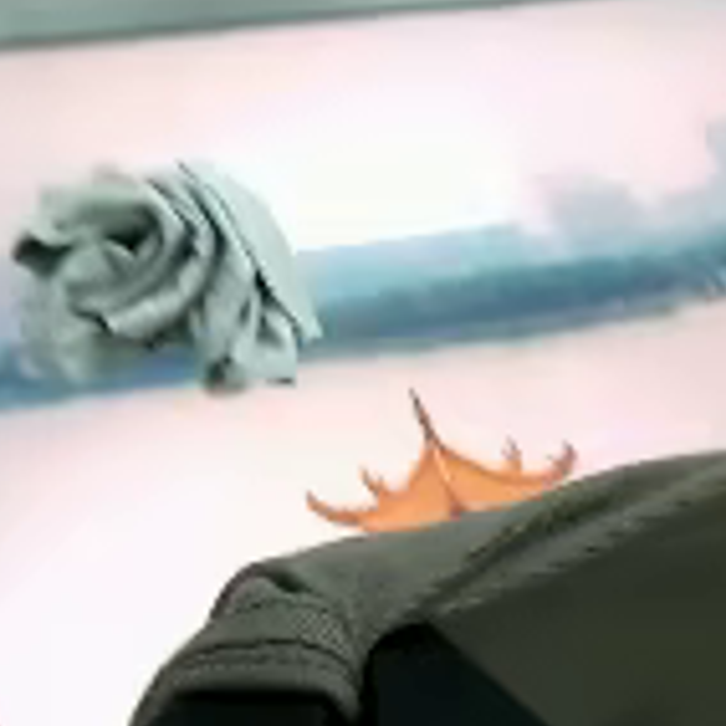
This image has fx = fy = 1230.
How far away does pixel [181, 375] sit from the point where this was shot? 0.913 meters
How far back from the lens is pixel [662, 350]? 0.966 meters
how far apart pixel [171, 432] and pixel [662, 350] 0.386 meters
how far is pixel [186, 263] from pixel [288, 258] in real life 0.102 meters
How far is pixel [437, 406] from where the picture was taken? 0.915 meters
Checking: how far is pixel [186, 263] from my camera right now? 0.927 meters
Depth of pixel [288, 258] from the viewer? 0.999 meters
